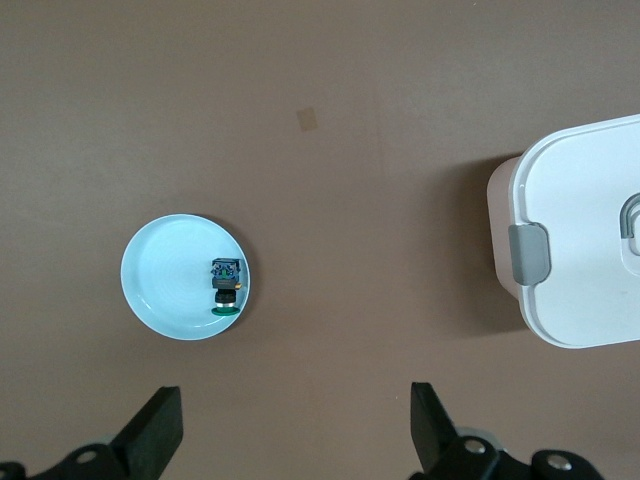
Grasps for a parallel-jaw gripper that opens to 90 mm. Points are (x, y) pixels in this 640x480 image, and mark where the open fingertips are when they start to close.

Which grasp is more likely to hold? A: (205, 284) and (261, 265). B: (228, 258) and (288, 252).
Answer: A

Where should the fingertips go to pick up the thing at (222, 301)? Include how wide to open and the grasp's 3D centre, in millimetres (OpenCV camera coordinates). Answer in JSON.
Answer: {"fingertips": [[204, 270], [249, 252]], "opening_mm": 71, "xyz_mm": [-137, 24, 552]}

